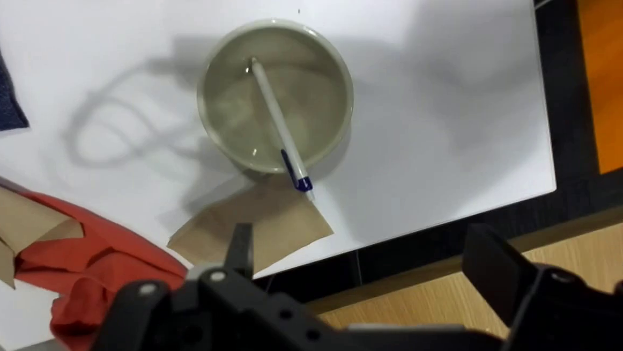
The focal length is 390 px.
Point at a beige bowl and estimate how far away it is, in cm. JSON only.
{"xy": [307, 71], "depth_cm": 37.0}
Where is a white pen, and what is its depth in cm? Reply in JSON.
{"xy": [295, 167], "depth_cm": 34.6}
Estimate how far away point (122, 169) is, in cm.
44.4
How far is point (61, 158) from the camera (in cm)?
44.2
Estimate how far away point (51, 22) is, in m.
0.38
